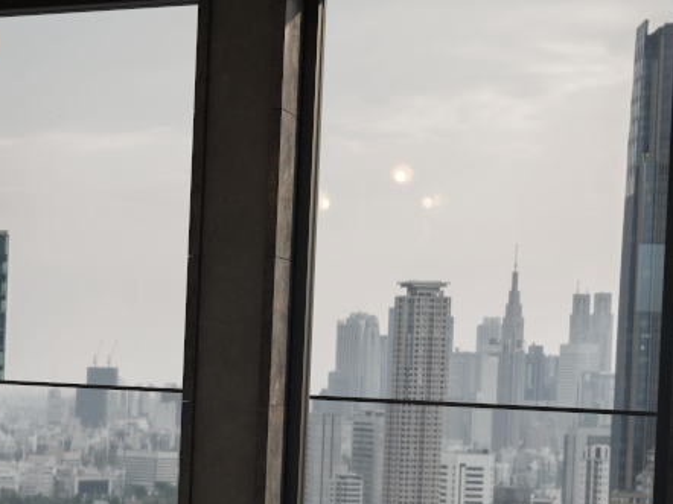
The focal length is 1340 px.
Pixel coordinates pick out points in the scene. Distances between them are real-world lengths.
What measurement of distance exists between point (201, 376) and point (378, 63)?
4.89 feet

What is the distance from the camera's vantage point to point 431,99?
565 cm

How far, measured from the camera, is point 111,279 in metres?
5.96

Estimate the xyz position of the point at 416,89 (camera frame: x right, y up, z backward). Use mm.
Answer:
(319, 660, -5672)

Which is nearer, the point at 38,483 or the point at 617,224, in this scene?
the point at 617,224

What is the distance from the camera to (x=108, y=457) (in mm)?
5887

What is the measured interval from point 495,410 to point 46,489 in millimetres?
2059

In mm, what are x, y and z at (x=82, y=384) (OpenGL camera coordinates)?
(-1138, -592, -5953)

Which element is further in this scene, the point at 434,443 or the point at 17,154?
the point at 17,154

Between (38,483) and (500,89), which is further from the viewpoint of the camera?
(38,483)

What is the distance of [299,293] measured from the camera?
18.6 feet

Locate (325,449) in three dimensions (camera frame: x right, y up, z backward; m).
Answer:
(-0.05, -0.83, -5.63)

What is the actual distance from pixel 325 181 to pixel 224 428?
44.2 inches

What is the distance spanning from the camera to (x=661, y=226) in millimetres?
5362

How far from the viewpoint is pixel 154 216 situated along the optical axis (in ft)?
19.5

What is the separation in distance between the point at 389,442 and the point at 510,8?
181 cm

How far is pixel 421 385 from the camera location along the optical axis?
554cm

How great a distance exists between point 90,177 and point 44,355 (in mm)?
832

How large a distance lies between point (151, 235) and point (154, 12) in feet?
3.22

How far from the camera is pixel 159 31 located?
6.01 meters

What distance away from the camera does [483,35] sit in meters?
5.62
